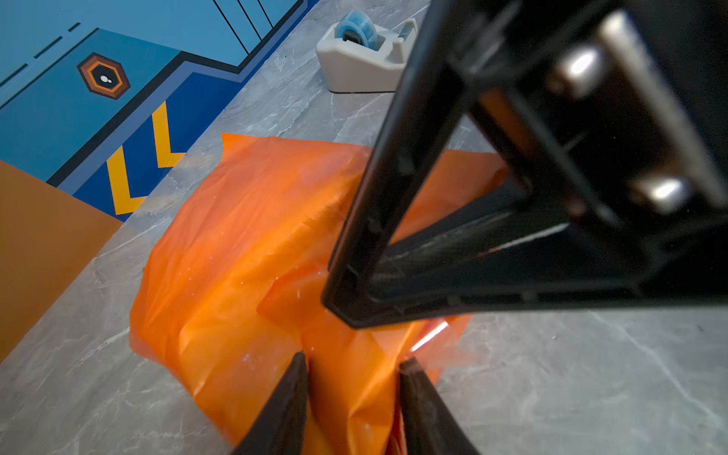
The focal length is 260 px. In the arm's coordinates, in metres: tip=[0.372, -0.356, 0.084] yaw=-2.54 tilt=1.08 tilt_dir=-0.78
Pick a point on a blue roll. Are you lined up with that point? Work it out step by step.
Blue roll: at (356, 25)
Going straight down, the gripper lands at: (352, 370)
Gap right in the image ≈ 0.003 m
Gap up in the image ≈ 0.296 m
Image right, in the arm's axes = (cos(yaw), sin(yaw)) = (cos(-2.54), sin(-2.54)) = (-0.824, -0.566)
Image up, in the arm's axes = (-sin(yaw), cos(yaw)) = (0.566, -0.824)
Move = gap right × image right + gap up × image up = 0.003 × (-0.824, -0.566) + 0.296 × (0.566, -0.824) = (0.165, -0.246) m
New position = tip + move = (0.372, -0.356) + (0.165, -0.246) = (0.537, -0.602) m
Distance to move = √(0.165² + (-0.246)²) = 0.296 m
Lined up (within 0.02 m)? 0.296 ≥ 0.02, so no
